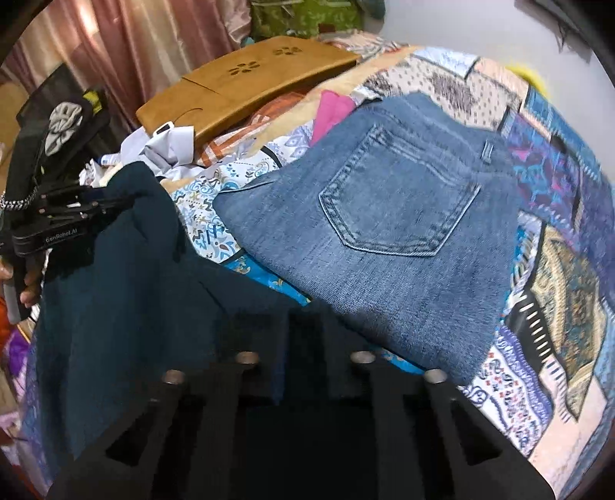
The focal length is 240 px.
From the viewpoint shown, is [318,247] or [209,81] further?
[209,81]

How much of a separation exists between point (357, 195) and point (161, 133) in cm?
32.9

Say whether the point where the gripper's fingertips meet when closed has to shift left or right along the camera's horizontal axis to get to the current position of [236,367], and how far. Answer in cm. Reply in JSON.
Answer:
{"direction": "left", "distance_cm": 2.2}

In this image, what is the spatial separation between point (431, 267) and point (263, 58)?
0.606 m

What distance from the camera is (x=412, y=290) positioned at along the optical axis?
0.121 meters

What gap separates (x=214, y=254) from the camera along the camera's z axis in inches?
8.63

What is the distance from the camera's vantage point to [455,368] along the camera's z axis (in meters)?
0.086

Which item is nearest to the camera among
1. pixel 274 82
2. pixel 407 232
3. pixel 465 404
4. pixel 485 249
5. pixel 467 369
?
pixel 465 404

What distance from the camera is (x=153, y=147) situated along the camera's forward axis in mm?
297

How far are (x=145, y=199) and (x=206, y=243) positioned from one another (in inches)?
2.99

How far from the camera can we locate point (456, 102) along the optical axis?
276 mm

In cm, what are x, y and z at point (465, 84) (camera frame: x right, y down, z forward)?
(31.1, -32.2, 27.7)

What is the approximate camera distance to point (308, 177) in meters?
0.197

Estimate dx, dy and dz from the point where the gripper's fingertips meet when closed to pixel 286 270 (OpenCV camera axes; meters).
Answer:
(-0.011, -0.026, 0.032)

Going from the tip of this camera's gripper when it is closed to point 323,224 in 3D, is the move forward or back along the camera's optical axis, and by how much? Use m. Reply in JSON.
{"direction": "forward", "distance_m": 0.045}

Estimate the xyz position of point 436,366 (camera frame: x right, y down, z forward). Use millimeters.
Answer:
(66, 54, 93)

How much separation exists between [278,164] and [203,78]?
0.424 meters

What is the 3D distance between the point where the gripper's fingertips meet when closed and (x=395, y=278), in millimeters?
58

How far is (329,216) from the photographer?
0.177 metres

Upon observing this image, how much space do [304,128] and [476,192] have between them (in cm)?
21.6

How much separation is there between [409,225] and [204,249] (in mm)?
184

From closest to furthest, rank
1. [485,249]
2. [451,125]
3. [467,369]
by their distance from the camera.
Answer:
[467,369] → [485,249] → [451,125]

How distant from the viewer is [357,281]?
5.45 inches

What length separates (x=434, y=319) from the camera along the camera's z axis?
104 mm

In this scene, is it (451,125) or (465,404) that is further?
(451,125)

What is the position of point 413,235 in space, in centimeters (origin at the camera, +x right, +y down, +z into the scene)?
(7.5, -1.3, 14.7)

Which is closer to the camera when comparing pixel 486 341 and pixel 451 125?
pixel 486 341
